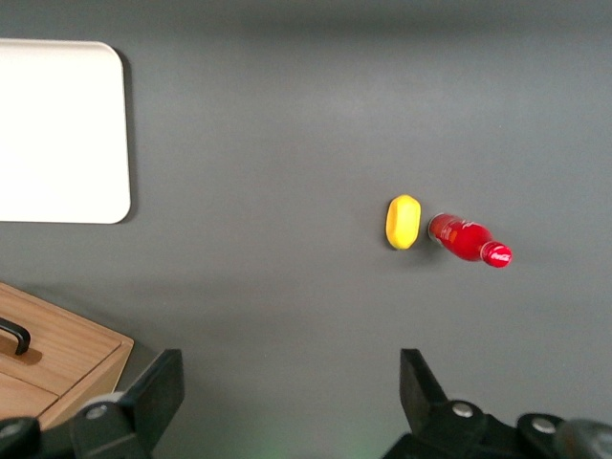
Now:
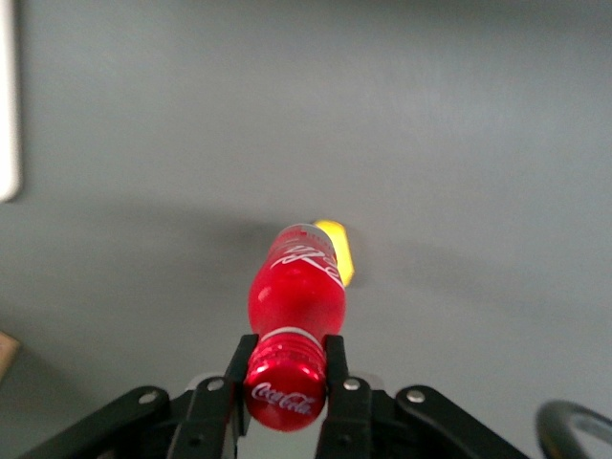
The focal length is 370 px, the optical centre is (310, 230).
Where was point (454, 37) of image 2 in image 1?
[442, 53]
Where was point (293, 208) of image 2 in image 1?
[343, 194]
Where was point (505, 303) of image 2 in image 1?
[515, 242]
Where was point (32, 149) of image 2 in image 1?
[140, 179]
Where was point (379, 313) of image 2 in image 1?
[420, 266]
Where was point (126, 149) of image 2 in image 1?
[212, 168]
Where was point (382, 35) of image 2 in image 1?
[390, 59]
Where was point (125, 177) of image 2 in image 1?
[213, 190]
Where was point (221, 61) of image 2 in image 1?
[277, 94]
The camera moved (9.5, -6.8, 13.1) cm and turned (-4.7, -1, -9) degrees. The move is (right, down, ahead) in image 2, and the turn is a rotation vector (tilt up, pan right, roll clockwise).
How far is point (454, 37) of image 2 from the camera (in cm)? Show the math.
In image 1: (442, 53)
Lens distortion: small
Corrected for the turn = (442, 53) rotated by (4.7, 1, 9) degrees = (485, 38)
Shift in x = 485 - 454 = 31 px
Pixels from centre = 485 - 310 = 175 px
Depth = (focal length · move right - pixels from centre · move ahead) / shift = (370 · 9.5 - 175 · 13.1) / 31 = (3515 - 2292.5) / 31 = 1222.5 / 31 = 39.4 cm
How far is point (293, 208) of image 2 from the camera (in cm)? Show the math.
In image 1: (343, 194)
Lens distortion: small
Corrected for the turn = (343, 194) rotated by (4.7, 1, 9) degrees = (358, 169)
Shift in x = 358 - 293 = 65 px
Pixels from centre = 358 - 310 = 48 px
Depth = (focal length · move right - pixels from centre · move ahead) / shift = (370 · 9.5 - 48 · 13.1) / 65 = (3515 - 628.8) / 65 = 2886.2 / 65 = 44.4 cm
